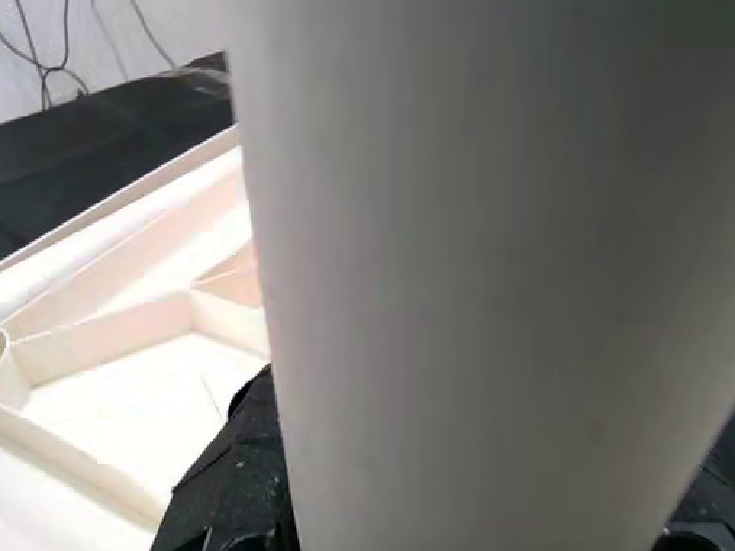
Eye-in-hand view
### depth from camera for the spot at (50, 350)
33.6 cm

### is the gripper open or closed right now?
It looks open, with the dark fingers apart on either side of the big pale object.

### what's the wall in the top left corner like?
It's a pale wall with a few thin dark cables hanging against it.

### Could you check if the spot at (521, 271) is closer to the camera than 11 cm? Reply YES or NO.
YES

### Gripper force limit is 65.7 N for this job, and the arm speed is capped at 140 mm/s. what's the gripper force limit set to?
The gripper force limit is 65.7 N.

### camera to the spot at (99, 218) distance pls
41.8 cm

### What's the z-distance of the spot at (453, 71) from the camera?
4.0 cm

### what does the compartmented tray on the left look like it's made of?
It looks like molded plastic in a white or cream color.

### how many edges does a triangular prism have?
A triangular prism has 9 edges.

